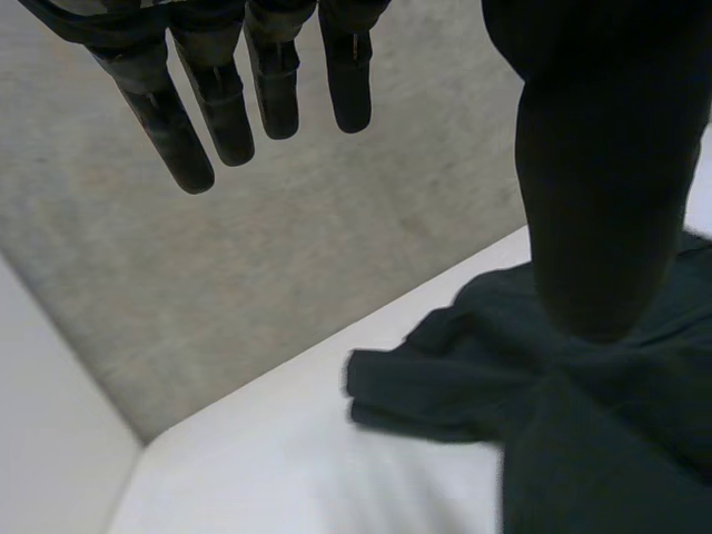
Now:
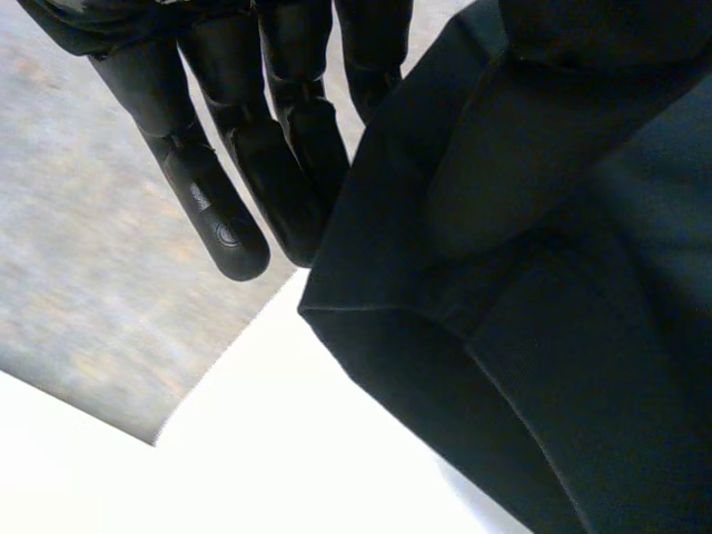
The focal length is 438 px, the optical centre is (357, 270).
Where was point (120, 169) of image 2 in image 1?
[214, 225]
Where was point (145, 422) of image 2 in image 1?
[146, 425]
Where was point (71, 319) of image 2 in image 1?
[130, 322]
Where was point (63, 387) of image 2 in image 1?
[100, 373]
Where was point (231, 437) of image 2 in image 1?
[215, 460]
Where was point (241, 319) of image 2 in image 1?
[256, 368]
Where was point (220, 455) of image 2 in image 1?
[201, 471]
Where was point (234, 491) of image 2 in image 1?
[203, 502]
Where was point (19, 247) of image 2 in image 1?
[120, 256]
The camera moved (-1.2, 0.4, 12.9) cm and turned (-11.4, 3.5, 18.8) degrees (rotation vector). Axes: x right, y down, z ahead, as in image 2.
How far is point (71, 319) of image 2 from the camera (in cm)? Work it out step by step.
Match in image 1: (130, 322)
Lens distortion: small
With the camera's turn undone = (130, 322) rotated by (11.4, -3.5, -18.8) degrees = (116, 312)
Shift in x = 116 − 71 = 45 px
Pixels from centre = 116 − 357 = -241 px
Depth = (focal length × move right − pixels from centre × move ahead) / shift = (438 × (-1.2) − (-241) × 12.9) / 45 = (-525.6 − (-3108.9)) / 45 = 2583.3 / 45 = 57.4 cm
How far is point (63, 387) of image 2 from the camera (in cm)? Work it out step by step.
Match in image 1: (100, 373)
Lens distortion: small
With the camera's turn undone = (100, 373) rotated by (11.4, -3.5, -18.8) degrees = (109, 368)
Shift in x = 109 − 63 = 46 px
Pixels from centre = 109 − 357 = -248 px
Depth = (focal length × move right − pixels from centre × move ahead) / shift = (438 × (-1.2) − (-248) × 12.9) / 46 = (-525.6 − (-3199.2)) / 46 = 2673.6 / 46 = 58.1 cm
